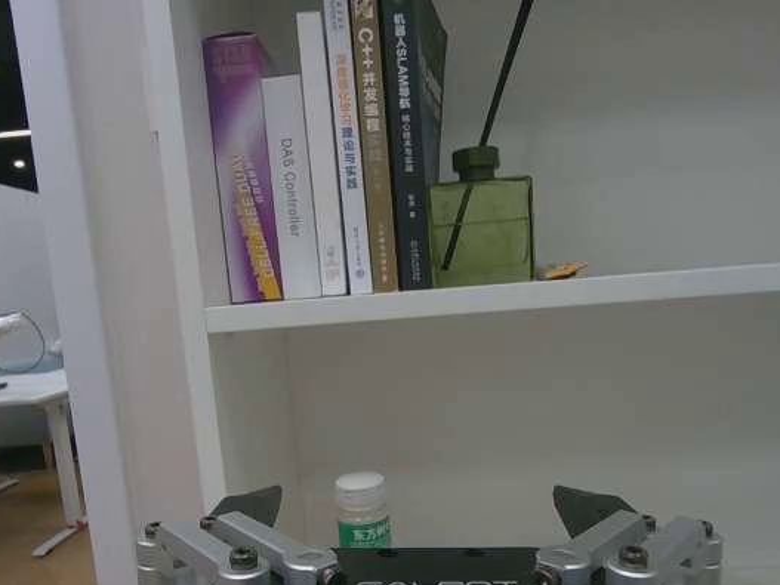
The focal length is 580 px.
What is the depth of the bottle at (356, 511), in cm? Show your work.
Physical span ≈ 3.7 cm
Edges: (338, 513), (386, 508)
Span in pixels = √((386 - 338)² + (513 - 508)²) = 48 px
Depth = focal length × physical span / span in pixels = 580 × 3.7 / 48 = 44.7 cm
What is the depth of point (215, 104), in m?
0.447
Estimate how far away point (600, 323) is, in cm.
63.4
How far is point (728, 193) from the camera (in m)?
0.610
